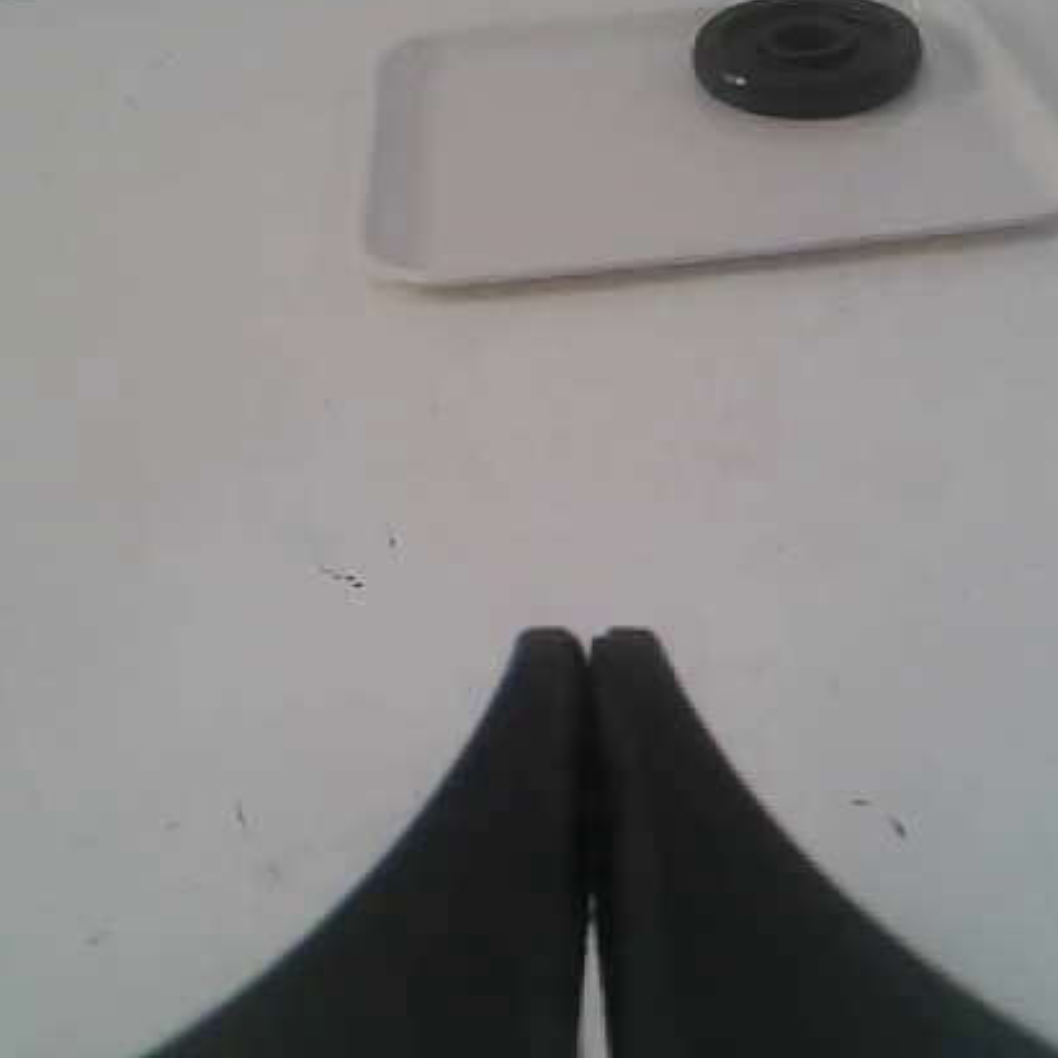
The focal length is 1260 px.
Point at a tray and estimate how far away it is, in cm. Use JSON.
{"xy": [572, 158], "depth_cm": 48.6}
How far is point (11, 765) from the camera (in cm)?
30.0
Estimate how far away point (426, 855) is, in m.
0.079
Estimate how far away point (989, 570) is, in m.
0.321
